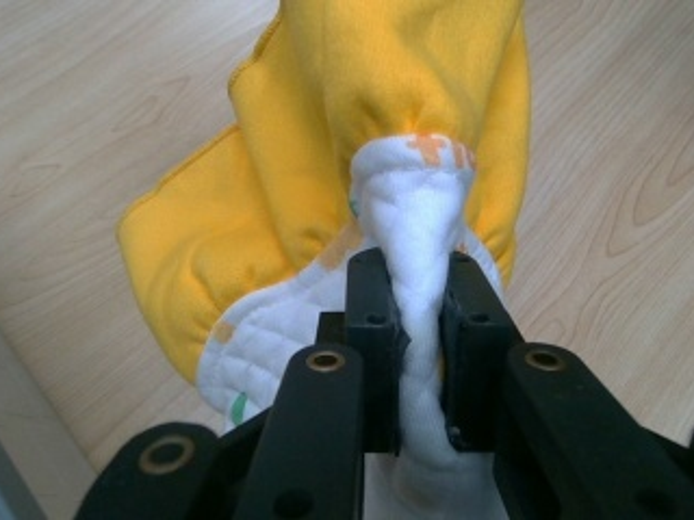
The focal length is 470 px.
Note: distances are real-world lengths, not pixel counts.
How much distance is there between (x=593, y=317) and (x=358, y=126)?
0.686 feet

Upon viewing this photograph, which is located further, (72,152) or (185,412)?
(72,152)

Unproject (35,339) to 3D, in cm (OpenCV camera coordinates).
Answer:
(-16.3, 4.1, 24.9)

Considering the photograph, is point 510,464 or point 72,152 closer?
point 510,464

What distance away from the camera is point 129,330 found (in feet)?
0.822

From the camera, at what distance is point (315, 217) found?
5.76 inches

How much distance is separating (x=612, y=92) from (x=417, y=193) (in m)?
0.293

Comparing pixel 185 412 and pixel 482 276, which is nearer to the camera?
pixel 482 276

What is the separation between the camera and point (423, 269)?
0.092 meters

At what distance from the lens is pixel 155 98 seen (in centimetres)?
31.0

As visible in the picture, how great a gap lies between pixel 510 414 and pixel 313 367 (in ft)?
0.103

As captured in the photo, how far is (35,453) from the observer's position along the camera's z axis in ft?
0.600

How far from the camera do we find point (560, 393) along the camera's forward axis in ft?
0.206

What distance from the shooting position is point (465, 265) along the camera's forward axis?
3.81 inches

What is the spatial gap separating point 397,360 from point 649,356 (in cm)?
22.3

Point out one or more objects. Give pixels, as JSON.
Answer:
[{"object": "cloth", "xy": [378, 141]}]

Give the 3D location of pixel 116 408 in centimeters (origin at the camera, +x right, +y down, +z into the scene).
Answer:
(-11.4, 7.4, 23.5)

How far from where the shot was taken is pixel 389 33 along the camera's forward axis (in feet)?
0.315
